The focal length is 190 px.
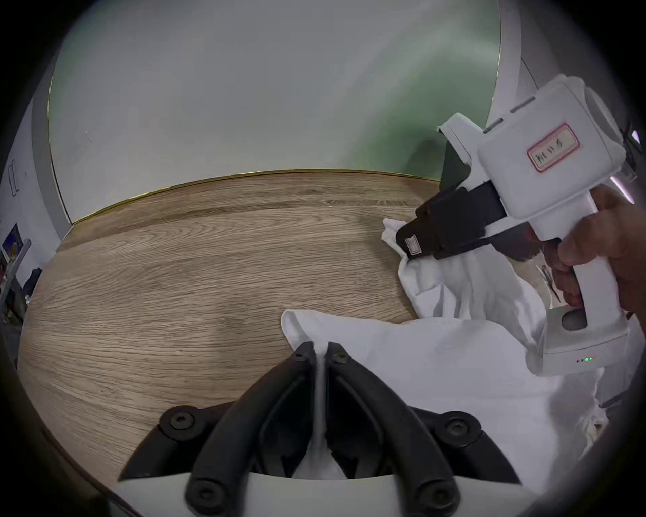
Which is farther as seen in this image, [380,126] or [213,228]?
[380,126]

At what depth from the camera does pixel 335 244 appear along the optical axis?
0.203m

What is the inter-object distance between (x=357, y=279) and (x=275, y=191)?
0.618 feet

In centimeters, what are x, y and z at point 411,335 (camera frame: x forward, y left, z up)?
(13.1, -6.8, -5.9)

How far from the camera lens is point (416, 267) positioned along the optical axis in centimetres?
18.6

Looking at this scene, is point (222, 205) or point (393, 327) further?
point (222, 205)

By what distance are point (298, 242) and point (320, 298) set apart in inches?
2.76

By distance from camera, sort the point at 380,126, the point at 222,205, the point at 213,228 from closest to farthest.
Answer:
the point at 213,228
the point at 222,205
the point at 380,126

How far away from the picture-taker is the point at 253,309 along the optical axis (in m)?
0.135

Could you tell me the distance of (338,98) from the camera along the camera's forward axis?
267 millimetres

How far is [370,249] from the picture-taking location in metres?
0.205

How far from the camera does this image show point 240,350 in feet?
0.366

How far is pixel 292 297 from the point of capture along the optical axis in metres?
0.148

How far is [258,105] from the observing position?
23.6 centimetres

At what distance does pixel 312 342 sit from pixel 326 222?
15.4 centimetres

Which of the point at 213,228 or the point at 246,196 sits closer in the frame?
the point at 213,228

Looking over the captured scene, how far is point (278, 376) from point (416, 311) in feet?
0.413

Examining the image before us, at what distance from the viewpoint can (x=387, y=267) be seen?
0.619ft

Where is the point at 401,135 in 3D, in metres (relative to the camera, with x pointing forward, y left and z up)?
(0.360, -0.179, 0.280)

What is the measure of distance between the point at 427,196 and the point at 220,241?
39.8cm

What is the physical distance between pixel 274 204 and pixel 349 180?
0.573ft

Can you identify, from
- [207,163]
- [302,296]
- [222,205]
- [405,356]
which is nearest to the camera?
[405,356]

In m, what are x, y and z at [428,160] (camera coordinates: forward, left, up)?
(0.430, -0.286, 0.267)
